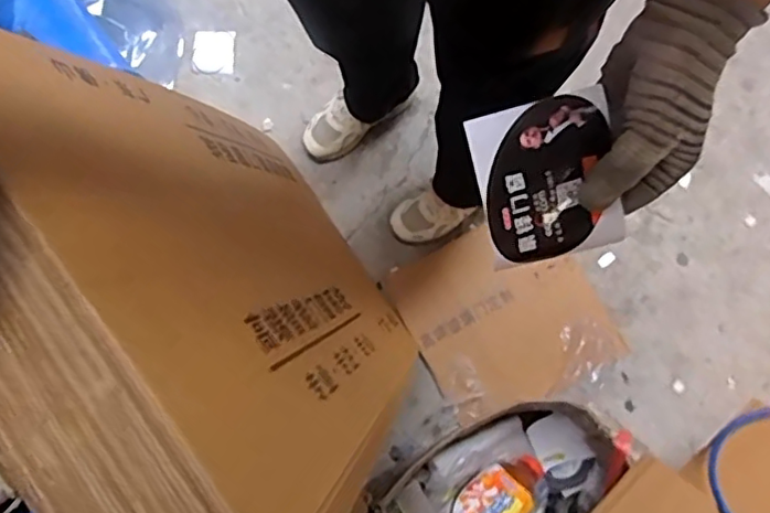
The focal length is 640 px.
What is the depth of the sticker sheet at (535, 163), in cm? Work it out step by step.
Edges: (535, 101), (572, 252)
Physical size ≈ 9.4 cm
Size in the image = √((572 − 535)² + (252 − 101)²) = 155 px
Distance = focal length × physical size ÷ size in the image = 640 × 9.4 ÷ 155 = 38.8 cm
